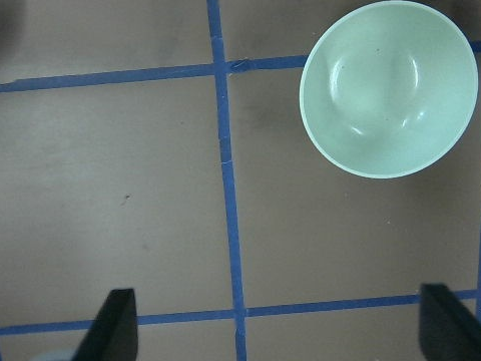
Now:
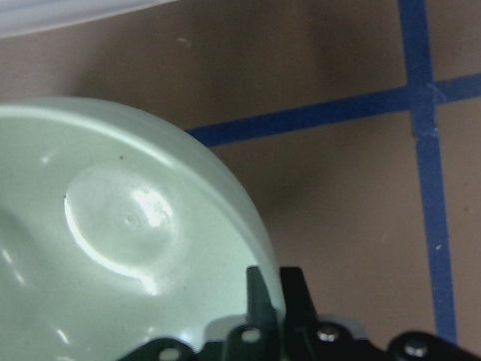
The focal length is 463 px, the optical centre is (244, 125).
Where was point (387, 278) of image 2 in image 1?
[465, 145]
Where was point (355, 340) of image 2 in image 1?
on the gripper
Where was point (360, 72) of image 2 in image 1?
[471, 29]
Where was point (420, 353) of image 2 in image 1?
on the gripper
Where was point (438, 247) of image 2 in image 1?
out of view
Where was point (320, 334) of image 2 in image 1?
on the gripper
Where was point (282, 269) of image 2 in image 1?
on the gripper
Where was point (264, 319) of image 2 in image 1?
on the gripper
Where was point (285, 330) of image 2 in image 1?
on the gripper
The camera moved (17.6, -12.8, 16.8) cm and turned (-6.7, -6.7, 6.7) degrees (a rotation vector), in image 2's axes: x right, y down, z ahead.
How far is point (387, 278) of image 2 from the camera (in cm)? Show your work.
In image 1: (465, 145)
Lens distortion: small
Corrected for the turn = (465, 145) rotated by (6.7, 6.7, -6.7) degrees = (535, 59)
Disparity in y = 59 - 278 = -219 px
Pixels from centre = 59 - 125 = -66 px
Depth = (focal length · move down - pixels from centre · move ahead) / disparity = (463 · (-12.8) - (-66) · 16.8) / (-219) = (-5926.4 - (-1108.8)) / (-219) = -4817.6 / (-219) = 22.0 cm
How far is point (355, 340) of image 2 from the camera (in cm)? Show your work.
In image 1: it moves with the camera, so can't triangulate
Depth ≈ 11.4 cm
